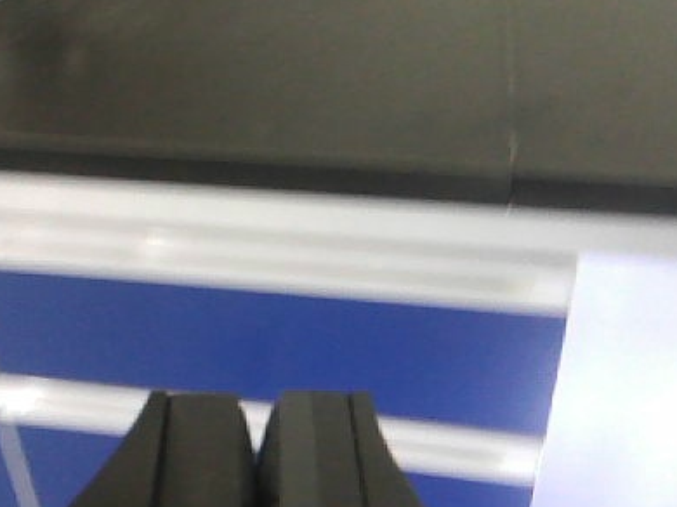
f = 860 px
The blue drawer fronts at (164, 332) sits 569 millimeters from the camera.
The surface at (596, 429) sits 1196 millimeters from the camera.
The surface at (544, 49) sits 539 millimeters from the camera.
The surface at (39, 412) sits 643 millimeters from the camera.
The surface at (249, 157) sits 459 millimeters from the camera.
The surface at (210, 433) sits 108 millimeters from the camera.
